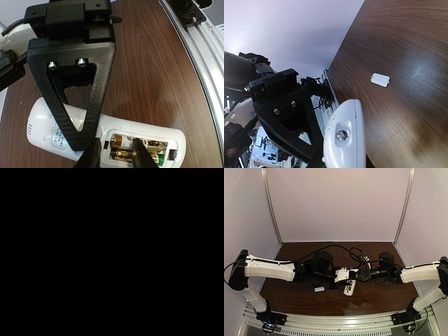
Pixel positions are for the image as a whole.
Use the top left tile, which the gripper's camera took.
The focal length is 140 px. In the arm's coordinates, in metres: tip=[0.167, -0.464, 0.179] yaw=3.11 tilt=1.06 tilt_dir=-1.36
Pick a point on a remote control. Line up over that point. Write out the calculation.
Remote control: at (102, 121)
Spot straight below the gripper: (117, 144)
Error right in the image ≈ -0.010 m
Error up in the image ≈ 0.018 m
Image right, in the arm's axes = (cos(yaw), sin(yaw)) = (cos(3.11), sin(3.11)) = (-1.000, 0.032)
Image up, in the arm's axes = (-sin(yaw), cos(yaw)) = (-0.032, -1.000)
Move = error right × image right + error up × image up = -0.010 × (-1.000, 0.032) + 0.018 × (-0.032, -1.000) = (0.009, -0.018) m
Goal = tip + move = (0.167, -0.464) + (0.009, -0.018) = (0.176, -0.482) m
Length of the move = √(0.009² + (-0.018)²) = 0.02012 m
Already lined up (within 0.02 m)? 0.02012 ≥ 0.02, so no
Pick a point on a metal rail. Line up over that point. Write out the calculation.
Metal rail: at (213, 61)
Spot straight below the gripper: (117, 144)
Error right in the image ≈ 0.148 m
Error up in the image ≈ 0.146 m
Image right, in the arm's axes = (cos(yaw), sin(yaw)) = (cos(3.11), sin(3.11)) = (-1.000, 0.032)
Image up, in the arm's axes = (-sin(yaw), cos(yaw)) = (-0.032, -1.000)
Move = error right × image right + error up × image up = 0.148 × (-1.000, 0.032) + 0.146 × (-0.032, -1.000) = (-0.153, -0.141) m
Goal = tip + move = (0.167, -0.464) + (-0.153, -0.141) = (0.014, -0.605) m
Length of the move = √((-0.153)² + (-0.141)²) = 0.208 m
Already lined up (within 0.02 m)? 0.208 ≥ 0.02, so no
